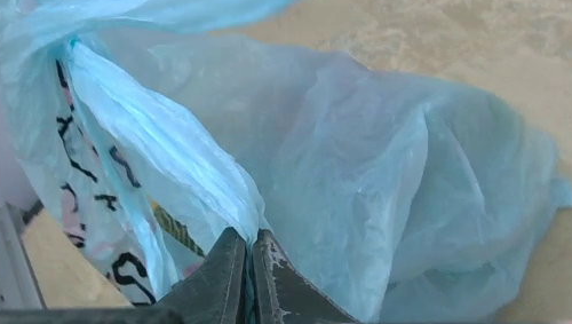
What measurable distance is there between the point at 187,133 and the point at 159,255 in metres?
0.05

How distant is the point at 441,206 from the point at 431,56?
0.546 ft

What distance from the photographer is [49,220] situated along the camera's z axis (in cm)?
53.3

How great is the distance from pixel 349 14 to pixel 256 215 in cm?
33.3

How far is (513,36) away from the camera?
33.7cm

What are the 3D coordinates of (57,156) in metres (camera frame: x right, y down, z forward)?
(-0.089, -0.002, 0.188)

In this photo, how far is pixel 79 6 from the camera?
0.17 metres

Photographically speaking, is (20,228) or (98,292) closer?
(98,292)

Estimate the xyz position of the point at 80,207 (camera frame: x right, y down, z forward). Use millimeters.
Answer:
(-82, 18, 193)

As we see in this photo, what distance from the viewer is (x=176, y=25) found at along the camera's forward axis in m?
0.18

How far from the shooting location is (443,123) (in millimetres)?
230

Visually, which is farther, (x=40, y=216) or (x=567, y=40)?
(x=40, y=216)

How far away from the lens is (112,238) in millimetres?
190

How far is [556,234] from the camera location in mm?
268

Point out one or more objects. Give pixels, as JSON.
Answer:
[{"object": "bag", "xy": [359, 163]}]

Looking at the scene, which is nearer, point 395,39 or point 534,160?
point 534,160

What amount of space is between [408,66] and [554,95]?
0.333 ft

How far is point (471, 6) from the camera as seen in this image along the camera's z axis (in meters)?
0.37
